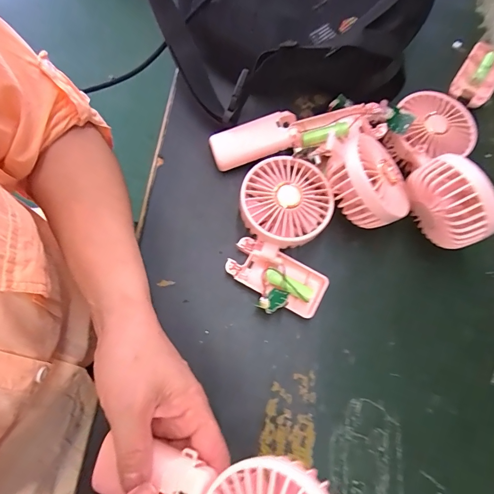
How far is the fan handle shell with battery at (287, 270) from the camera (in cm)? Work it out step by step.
Edges: (236, 243), (323, 297)
Physical size ~ 9.8 cm
Size in pixels = sqrt((323 - 236)**2 + (297 - 243)**2) = 102 px
Focal length ~ 360 px
Depth = focal length * physical size / size in pixels = 360 * 9.8 / 102 = 34.6 cm
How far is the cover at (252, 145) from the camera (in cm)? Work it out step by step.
Edges: (211, 150), (296, 120)
Physical size ~ 9.6 cm
Size in pixels = sqrt((296 - 211)**2 + (150 - 120)**2) = 90 px
Depth = focal length * physical size / size in pixels = 360 * 9.6 / 90 = 38.4 cm
